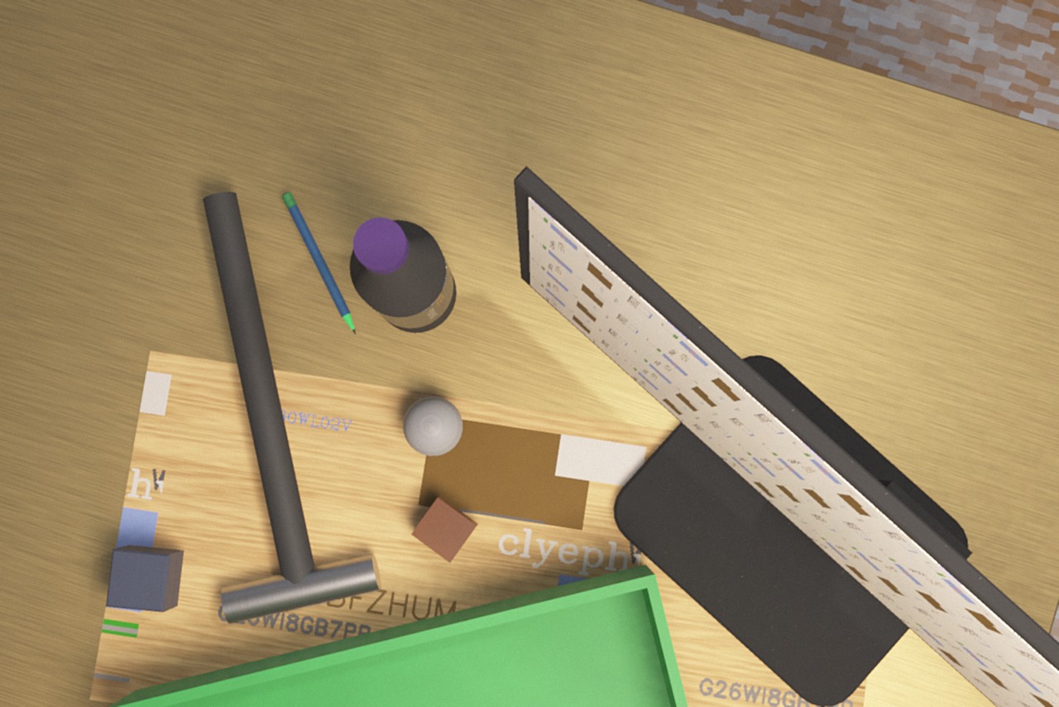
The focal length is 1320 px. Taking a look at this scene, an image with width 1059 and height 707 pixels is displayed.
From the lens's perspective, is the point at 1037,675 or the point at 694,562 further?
the point at 694,562

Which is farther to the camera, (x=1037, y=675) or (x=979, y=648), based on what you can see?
(x=979, y=648)

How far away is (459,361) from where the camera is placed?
96.9 cm

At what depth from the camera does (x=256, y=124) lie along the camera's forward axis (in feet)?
3.223

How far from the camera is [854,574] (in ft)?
2.727

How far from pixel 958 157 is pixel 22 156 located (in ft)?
2.288

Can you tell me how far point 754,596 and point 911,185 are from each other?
32.5cm

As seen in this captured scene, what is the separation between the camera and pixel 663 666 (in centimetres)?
92.1

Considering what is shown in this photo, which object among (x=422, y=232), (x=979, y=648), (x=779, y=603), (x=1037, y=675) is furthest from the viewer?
(x=779, y=603)

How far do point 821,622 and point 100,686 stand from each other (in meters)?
0.523

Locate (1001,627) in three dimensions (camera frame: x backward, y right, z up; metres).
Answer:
(-0.561, 0.201, -0.117)

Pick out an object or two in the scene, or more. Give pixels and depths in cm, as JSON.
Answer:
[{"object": "hammer", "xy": [271, 447], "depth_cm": 93.9}, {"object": "monitor", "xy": [796, 475], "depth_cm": 65.3}]

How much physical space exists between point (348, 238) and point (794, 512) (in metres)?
0.390

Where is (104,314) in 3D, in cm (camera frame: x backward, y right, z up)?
(-97.2, -31.4, 2.9)

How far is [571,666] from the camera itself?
0.949m

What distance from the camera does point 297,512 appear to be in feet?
3.083

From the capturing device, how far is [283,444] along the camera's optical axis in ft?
3.096

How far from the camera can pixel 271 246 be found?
97.6cm
